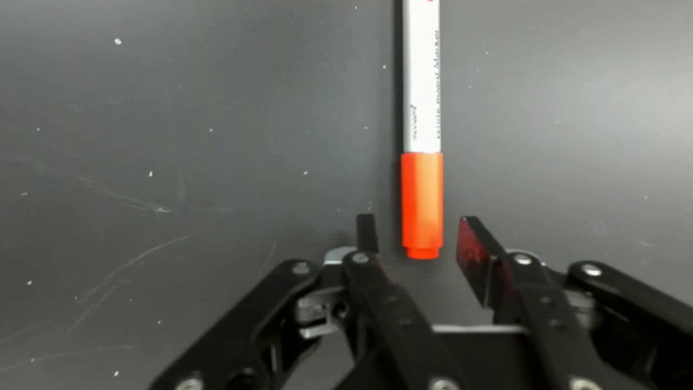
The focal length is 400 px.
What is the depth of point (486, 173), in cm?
19.9
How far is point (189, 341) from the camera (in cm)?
18.8
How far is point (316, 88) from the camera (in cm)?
18.7
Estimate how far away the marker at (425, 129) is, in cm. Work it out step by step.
Physical size ≈ 1.7 cm
Opposite edges: (404, 129), (440, 129)
Size in the image = 440 − 404 = 36 px
Depth = focal length × physical size ÷ size in the image = 400 × 1.7 ÷ 36 = 18.9 cm
